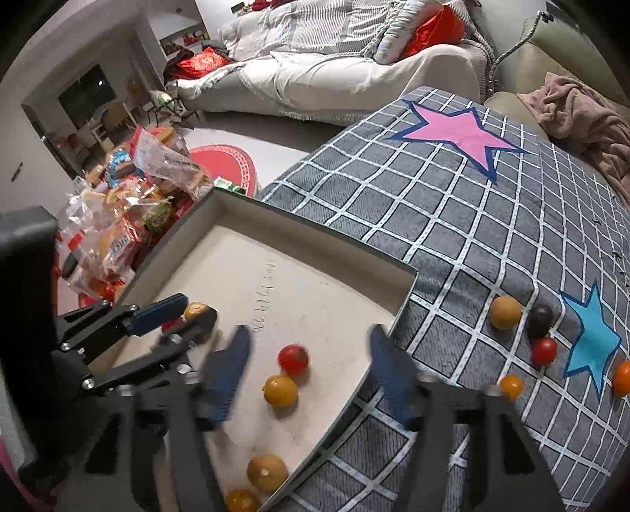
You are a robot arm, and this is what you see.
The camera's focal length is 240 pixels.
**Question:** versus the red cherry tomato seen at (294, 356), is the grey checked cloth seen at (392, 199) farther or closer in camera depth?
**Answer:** farther

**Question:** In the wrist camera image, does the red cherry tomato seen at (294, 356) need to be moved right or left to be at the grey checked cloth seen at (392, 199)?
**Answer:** right

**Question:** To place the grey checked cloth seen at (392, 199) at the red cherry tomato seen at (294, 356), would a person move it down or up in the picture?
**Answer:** down

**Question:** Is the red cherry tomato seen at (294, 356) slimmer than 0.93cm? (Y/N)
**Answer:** N

